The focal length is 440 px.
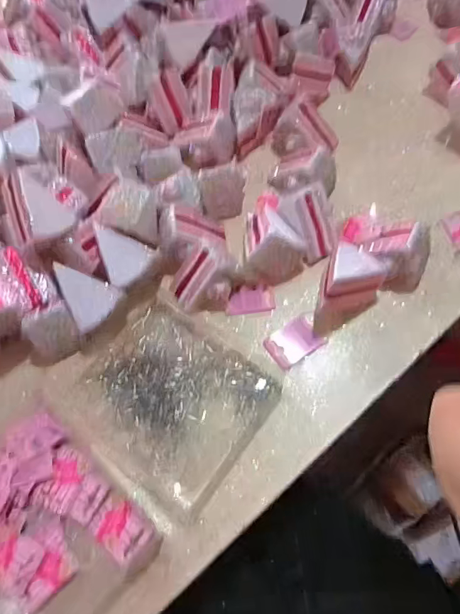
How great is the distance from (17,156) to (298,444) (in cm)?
52.0

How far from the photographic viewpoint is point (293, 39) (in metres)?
0.679

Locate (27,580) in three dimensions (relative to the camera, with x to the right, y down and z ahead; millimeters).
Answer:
(-192, 261, 421)

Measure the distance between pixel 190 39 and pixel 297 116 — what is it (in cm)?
24.5

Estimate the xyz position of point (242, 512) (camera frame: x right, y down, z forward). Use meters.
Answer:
(0.012, 0.208, 0.448)

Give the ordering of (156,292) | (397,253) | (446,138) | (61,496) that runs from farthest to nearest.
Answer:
(446,138), (156,292), (397,253), (61,496)

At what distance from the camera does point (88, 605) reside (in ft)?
1.372

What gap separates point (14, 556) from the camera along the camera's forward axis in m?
0.429

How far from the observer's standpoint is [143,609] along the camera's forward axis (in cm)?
42.0

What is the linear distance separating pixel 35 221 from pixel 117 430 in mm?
251

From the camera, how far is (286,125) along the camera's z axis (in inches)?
24.23

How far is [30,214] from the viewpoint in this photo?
0.498 m

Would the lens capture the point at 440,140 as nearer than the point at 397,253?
No

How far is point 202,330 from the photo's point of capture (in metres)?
0.533

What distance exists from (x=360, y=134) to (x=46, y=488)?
0.630 meters

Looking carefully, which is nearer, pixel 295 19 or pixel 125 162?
pixel 125 162

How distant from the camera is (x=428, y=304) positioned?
20.83 inches

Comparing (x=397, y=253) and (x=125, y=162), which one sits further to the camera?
(x=125, y=162)

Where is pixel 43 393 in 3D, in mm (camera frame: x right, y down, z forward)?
(-215, 99, 508)

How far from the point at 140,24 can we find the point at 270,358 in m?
0.592

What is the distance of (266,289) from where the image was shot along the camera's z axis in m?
0.551

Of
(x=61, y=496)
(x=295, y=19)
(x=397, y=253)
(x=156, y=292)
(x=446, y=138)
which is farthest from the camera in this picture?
(x=295, y=19)

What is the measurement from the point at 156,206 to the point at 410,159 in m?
0.368
